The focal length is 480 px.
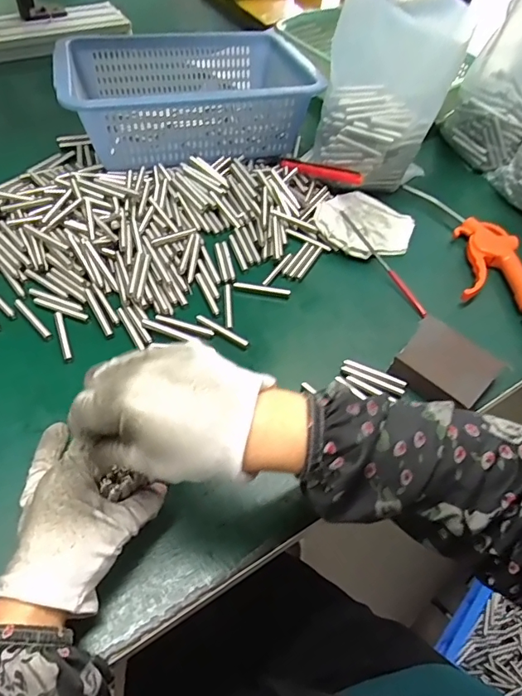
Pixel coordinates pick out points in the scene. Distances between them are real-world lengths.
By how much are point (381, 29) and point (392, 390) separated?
38.6 cm

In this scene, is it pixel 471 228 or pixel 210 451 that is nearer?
pixel 210 451

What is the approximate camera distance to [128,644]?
0.30 metres

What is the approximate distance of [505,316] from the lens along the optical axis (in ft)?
1.69

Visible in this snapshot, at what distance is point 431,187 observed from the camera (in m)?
0.81

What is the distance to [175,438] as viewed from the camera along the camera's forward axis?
24.5 centimetres

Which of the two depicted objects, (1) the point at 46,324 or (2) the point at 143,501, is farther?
(1) the point at 46,324

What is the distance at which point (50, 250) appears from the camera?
1.613 feet

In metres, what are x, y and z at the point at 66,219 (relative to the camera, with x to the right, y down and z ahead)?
(-0.209, -0.137, 0.510)

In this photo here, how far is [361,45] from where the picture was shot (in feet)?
1.75

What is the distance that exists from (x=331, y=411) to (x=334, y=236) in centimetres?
31.8

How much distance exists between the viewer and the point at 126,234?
1.615ft

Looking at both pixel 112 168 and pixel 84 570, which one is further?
pixel 112 168

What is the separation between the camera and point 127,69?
68.8 cm

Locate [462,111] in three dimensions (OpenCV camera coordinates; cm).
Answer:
(28.0, -32.9, 66.0)

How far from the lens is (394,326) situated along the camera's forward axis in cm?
47.8

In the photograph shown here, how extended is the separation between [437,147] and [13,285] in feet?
2.12

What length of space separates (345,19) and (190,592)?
58.0 cm

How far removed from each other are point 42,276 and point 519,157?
591 mm

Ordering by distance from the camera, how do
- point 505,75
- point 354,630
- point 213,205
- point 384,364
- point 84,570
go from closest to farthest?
point 84,570
point 384,364
point 354,630
point 213,205
point 505,75

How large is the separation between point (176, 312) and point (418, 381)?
0.774 feet

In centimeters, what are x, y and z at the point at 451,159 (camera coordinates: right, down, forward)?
(29.1, -28.8, 72.6)

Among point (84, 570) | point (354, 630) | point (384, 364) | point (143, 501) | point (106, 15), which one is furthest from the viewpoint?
point (106, 15)
